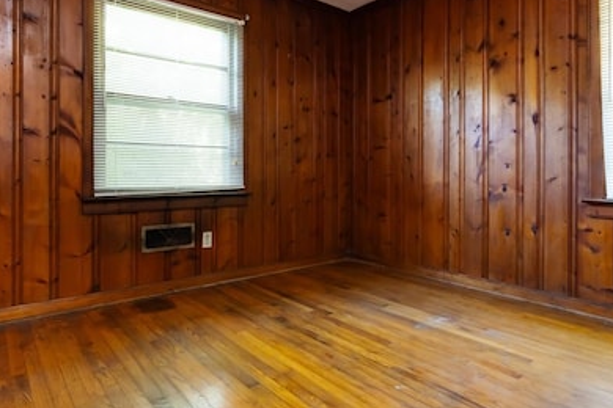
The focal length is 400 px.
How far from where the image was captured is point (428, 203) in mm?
3409

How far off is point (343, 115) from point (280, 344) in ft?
8.24

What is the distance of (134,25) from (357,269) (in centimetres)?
268

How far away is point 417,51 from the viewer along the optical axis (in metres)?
3.39

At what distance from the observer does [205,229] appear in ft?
10.3

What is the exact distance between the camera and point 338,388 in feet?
5.62

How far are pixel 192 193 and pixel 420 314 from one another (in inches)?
70.7

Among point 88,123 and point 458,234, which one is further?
point 458,234

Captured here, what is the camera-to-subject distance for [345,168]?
403 centimetres

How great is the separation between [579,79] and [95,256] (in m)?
3.32

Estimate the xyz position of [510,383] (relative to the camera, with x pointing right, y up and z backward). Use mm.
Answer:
(853, -745, -1759)

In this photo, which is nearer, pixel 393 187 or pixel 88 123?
pixel 88 123

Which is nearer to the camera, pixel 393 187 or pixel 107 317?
pixel 107 317

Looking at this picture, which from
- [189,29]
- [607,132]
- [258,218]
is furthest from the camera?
[258,218]

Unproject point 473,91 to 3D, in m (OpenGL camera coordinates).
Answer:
(1.29, 0.88, -3.03)

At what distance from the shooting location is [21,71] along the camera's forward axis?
2.30 meters

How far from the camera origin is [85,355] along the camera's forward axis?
1969 mm

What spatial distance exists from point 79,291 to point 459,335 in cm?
232

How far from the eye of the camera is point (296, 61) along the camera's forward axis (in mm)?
3587

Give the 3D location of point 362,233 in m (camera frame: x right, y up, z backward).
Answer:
(0.55, -0.27, -4.00)

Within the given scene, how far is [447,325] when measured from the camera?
2392mm

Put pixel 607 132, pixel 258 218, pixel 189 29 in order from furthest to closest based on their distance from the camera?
1. pixel 258 218
2. pixel 189 29
3. pixel 607 132

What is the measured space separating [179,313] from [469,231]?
2.19 metres
